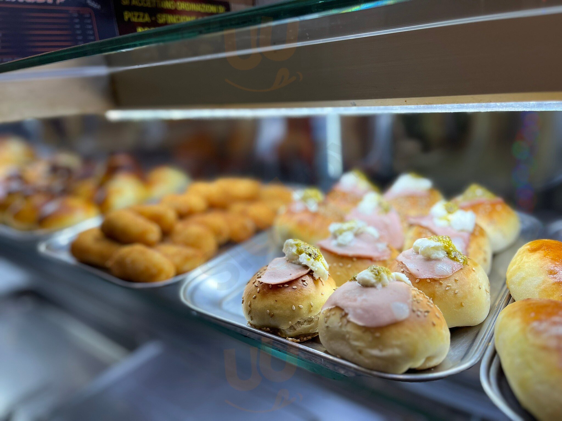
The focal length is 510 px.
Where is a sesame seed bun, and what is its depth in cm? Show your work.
Pixel: (390, 338)
Edges: (320, 340), (449, 337)
Size in the image = sqrt((449 - 320)^2 + (340 - 337)^2) = 129 px
Actual size ≈ 8.1 cm
Depth = focal length * actual size / size in the image = 510 * 8.1 / 129 = 32.0 cm
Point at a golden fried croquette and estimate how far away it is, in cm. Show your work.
Pixel: (141, 264)
Edges: (109, 260), (174, 269)
Size in the image = sqrt((174 - 109)^2 + (269 - 260)^2) = 66 px
Actual size ≈ 6.8 cm
Depth = focal length * actual size / size in the image = 510 * 6.8 / 66 = 52.5 cm
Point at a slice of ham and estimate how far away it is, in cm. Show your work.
Pixel: (372, 302)
Edges: (325, 302), (411, 305)
Size in the image = sqrt((411 - 325)^2 + (305 - 302)^2) = 86 px
Actual size ≈ 5.5 cm
Depth = focal length * actual size / size in the image = 510 * 5.5 / 86 = 32.6 cm
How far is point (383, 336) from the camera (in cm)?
31.7
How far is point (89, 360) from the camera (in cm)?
74.6
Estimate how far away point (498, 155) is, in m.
0.692
